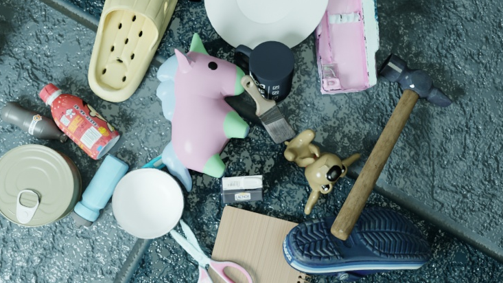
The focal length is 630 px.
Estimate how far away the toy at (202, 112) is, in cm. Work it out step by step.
Opposite edges: (196, 35), (208, 175)
Physical span across the view ≈ 22.4 cm
Span in the image = √((208 − 196)² + (175 − 35)²) = 141 px
Depth = focal length × physical span / span in the image = 630 × 22.4 / 141 = 100.1 cm
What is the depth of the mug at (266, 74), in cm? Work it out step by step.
Opposite edges: (275, 41), (276, 102)
Physical span across the view ≈ 9.8 cm
Span in the image = √((276 − 275)² + (102 − 41)²) = 61 px
Depth = focal length × physical span / span in the image = 630 × 9.8 / 61 = 101.2 cm
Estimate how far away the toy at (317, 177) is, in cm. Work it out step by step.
Opposite edges: (357, 153), (304, 214)
Physical span across the view ≈ 13.0 cm
Span in the image = √((357 − 304)² + (214 − 153)²) = 81 px
Depth = focal length × physical span / span in the image = 630 × 13.0 / 81 = 101.1 cm
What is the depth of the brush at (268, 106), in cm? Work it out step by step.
Opposite edges: (244, 75), (287, 140)
Physical span across the view ≈ 12.5 cm
Span in the image = √((287 − 244)² + (140 − 75)²) = 78 px
Depth = focal length × physical span / span in the image = 630 × 12.5 / 78 = 101.0 cm
